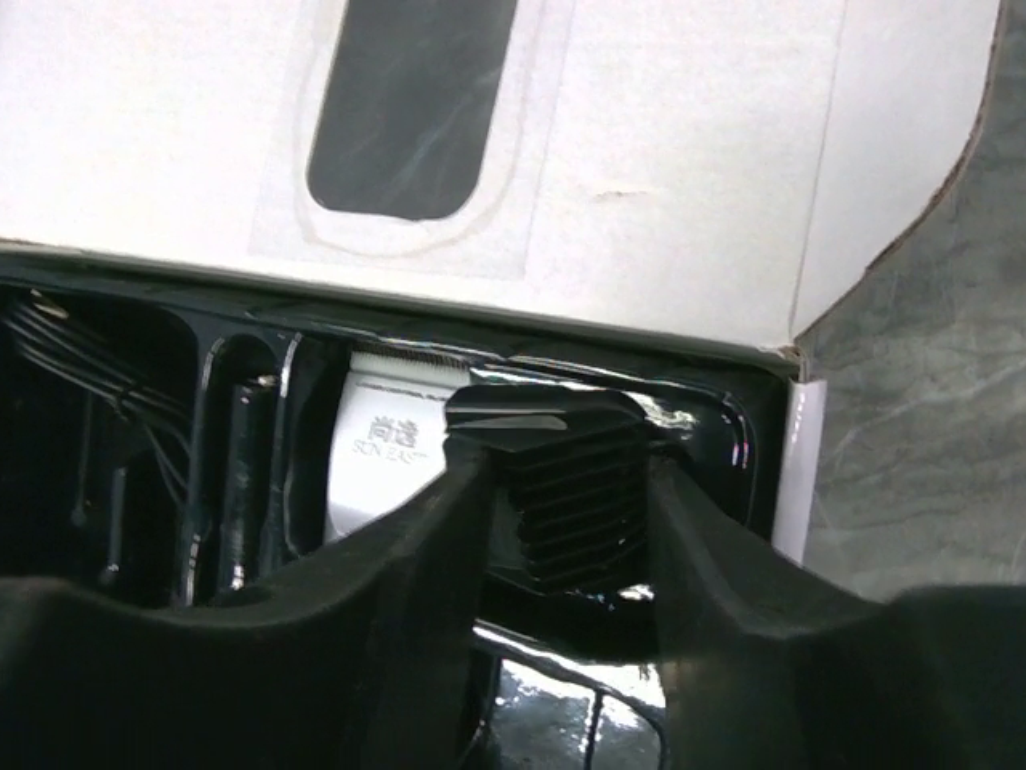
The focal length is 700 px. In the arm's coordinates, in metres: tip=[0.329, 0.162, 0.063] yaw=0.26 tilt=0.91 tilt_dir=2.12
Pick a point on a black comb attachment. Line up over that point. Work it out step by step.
Black comb attachment: at (568, 440)
Spot straight below the gripper: (566, 469)
Offset right in the image ≈ 0.004 m
Offset up in the image ≈ 0.007 m
Image right, in the arm's axes = (cos(yaw), sin(yaw)) = (cos(0.26), sin(0.26)) = (0.966, 0.257)
Image up, in the arm's axes = (-sin(yaw), cos(yaw)) = (-0.257, 0.966)
Move = offset right × image right + offset up × image up = 0.004 × (0.966, 0.257) + 0.007 × (-0.257, 0.966) = (0.002, 0.008) m
New position = tip + move = (0.329, 0.162) + (0.002, 0.008) = (0.331, 0.170) m
Distance to move = √(0.002² + 0.008²) = 0.008 m
Lined up before the move (within 0.02 m)? 0.008 < 0.02, so yes
